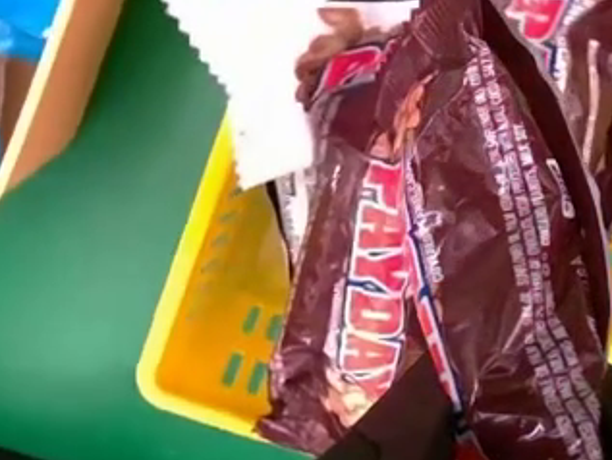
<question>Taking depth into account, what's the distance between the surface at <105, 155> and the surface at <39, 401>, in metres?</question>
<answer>Roughly 0.092 m.</answer>
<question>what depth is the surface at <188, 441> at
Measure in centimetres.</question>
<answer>It's 23.8 cm away.</answer>
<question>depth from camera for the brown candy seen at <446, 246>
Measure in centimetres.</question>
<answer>Estimated at 8.6 cm.</answer>
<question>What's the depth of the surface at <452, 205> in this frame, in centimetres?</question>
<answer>About 8.6 cm.</answer>
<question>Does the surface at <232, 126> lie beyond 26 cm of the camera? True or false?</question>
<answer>false</answer>
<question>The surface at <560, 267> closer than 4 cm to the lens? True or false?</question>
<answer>false</answer>
